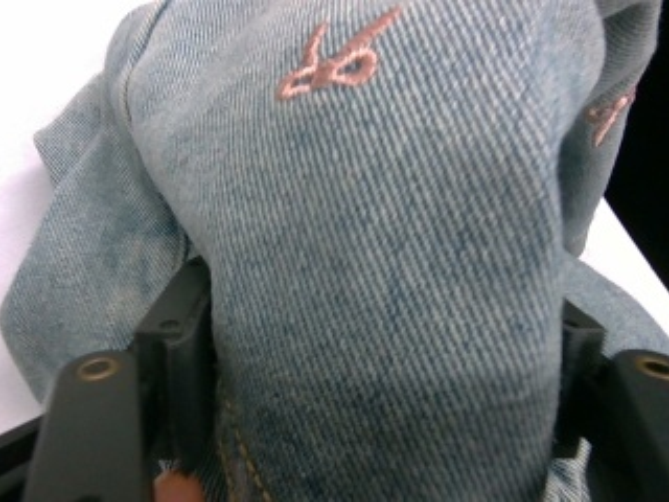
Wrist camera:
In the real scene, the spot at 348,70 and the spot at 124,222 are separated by 6.9 cm, point to point.
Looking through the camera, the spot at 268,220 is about 7.5 cm away.
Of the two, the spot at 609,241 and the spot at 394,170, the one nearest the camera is the spot at 394,170.
